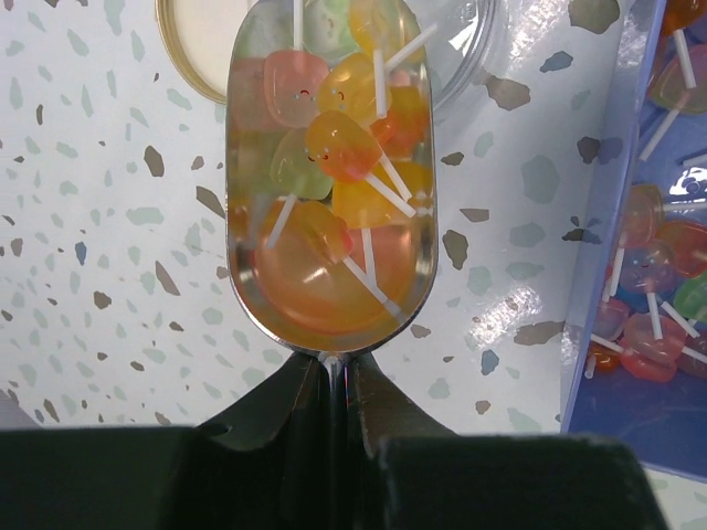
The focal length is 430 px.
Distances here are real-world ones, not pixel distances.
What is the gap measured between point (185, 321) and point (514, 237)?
226mm

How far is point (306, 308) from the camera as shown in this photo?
0.12 meters

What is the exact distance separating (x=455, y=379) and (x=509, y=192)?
0.11 meters

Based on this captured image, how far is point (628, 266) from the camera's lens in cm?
17.4

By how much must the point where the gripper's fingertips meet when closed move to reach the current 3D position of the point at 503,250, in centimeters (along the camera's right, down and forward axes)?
(7.7, -3.3, 5.9)

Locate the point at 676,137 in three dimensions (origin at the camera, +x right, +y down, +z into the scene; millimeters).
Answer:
(120, -50, 162)

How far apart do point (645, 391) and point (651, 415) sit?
1.6 centimetres

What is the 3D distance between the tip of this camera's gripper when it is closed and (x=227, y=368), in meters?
0.18

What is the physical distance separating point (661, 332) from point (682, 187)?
0.06 meters

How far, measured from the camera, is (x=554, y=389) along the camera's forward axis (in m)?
0.22

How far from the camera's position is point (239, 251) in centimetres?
11.9

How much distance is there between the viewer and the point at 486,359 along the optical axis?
23.0cm

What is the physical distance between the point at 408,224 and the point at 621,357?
13.1 cm

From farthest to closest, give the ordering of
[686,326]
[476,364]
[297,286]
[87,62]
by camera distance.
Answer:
[87,62]
[476,364]
[686,326]
[297,286]

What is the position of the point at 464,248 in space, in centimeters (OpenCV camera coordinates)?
(5.1, -1.0, 21.3)

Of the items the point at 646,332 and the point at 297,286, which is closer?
the point at 297,286

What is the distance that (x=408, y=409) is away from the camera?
0.08m

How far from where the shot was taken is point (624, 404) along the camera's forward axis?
166 millimetres

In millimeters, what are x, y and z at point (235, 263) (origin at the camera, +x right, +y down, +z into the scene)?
(-34, -1, 118)

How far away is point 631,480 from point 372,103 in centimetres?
10.8

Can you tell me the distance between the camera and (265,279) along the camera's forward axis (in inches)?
4.69

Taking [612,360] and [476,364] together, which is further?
[476,364]

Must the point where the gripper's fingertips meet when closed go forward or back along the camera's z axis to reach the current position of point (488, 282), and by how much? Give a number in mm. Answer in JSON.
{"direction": "forward", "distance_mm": 67}

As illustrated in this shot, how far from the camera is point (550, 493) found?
0.03 metres

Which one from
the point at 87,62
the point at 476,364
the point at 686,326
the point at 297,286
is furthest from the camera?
the point at 87,62

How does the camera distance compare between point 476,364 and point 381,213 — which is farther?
point 476,364

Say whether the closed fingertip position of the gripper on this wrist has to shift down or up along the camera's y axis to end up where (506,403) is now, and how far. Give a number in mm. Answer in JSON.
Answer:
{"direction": "down", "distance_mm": 49}
